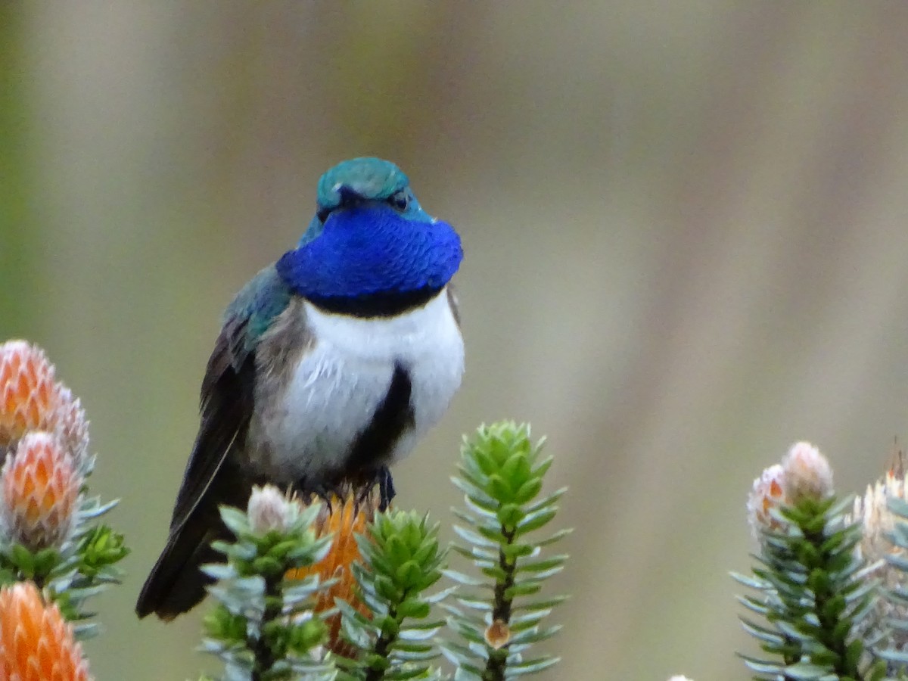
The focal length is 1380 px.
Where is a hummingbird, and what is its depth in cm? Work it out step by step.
Pixel: (321, 365)
Endpoints: (160, 616), (422, 209)
Span in pixels = √((422 - 160)² + (616 - 209)²) = 484 px
Physical span ≈ 9.0 cm
Depth = focal length · physical span / span in pixels = 1380 · 9.0 / 484 = 25.7 cm
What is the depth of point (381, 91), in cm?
35.4
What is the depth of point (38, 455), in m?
0.148
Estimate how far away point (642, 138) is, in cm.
34.8
